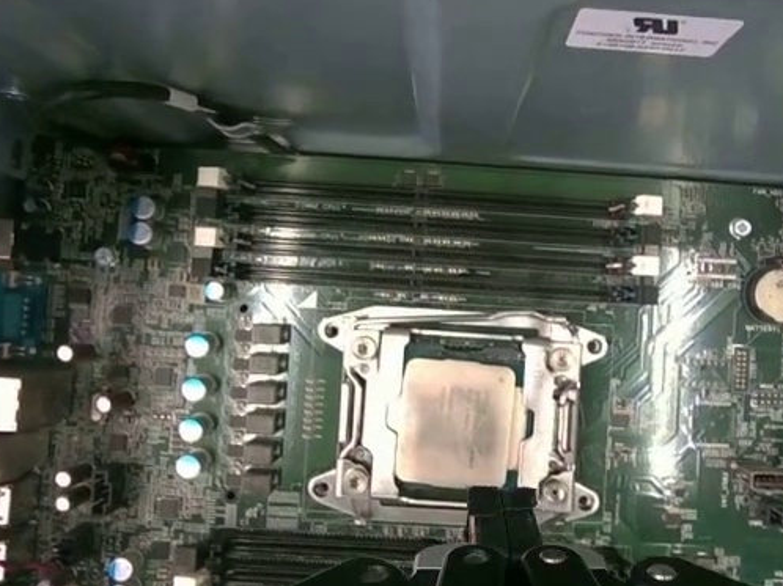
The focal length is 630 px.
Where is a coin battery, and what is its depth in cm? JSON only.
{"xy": [777, 293], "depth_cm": 22.2}
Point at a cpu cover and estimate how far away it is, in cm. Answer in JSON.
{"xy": [370, 412], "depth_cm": 21.5}
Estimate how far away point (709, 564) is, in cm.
22.0
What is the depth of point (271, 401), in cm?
21.4
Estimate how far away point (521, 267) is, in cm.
22.4
